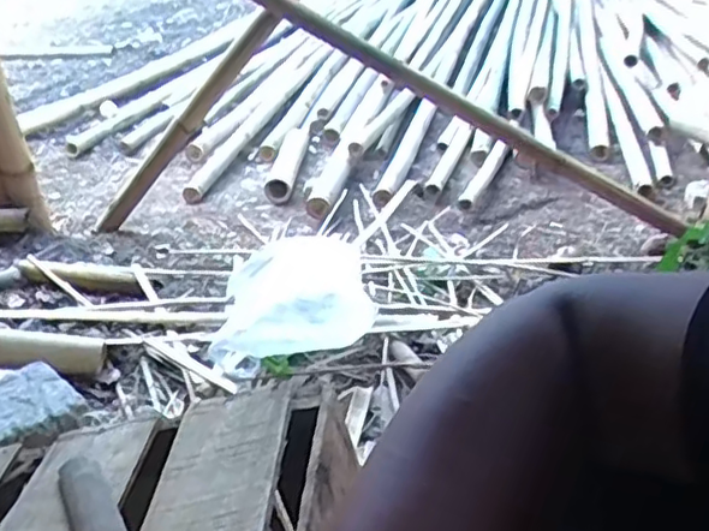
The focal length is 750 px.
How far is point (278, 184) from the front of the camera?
84.95 inches

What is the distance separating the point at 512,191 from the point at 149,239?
939 millimetres

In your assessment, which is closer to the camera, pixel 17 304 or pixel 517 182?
pixel 17 304

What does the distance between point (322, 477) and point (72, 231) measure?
1656mm

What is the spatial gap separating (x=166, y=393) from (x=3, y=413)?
0.27 m

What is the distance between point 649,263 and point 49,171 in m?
1.93

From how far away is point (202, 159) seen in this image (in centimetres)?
236.2

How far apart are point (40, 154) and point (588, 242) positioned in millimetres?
1901

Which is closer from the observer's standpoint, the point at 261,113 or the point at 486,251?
the point at 486,251

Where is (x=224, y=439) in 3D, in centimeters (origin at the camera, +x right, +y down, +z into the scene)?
(-9.7, 12.9, 55.8)

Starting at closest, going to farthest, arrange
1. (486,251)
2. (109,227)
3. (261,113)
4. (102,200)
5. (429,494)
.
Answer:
(429,494) < (486,251) < (109,227) < (102,200) < (261,113)

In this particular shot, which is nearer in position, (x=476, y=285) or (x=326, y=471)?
(x=326, y=471)

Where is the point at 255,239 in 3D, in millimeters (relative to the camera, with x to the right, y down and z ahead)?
(-244, -64, 1849)

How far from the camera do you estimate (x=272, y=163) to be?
2335mm

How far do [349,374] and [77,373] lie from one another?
0.51 metres

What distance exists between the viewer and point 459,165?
2.09m

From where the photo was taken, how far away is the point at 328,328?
136.5cm

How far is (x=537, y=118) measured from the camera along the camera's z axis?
8.066 ft

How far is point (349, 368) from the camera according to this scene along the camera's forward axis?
134.9cm

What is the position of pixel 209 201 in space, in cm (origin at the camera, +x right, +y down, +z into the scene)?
(-40.9, -18.2, 212.5)

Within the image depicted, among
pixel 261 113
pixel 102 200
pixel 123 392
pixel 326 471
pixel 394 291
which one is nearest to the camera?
pixel 326 471

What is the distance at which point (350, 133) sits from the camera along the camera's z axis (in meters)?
2.55

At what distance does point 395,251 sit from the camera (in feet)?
5.58
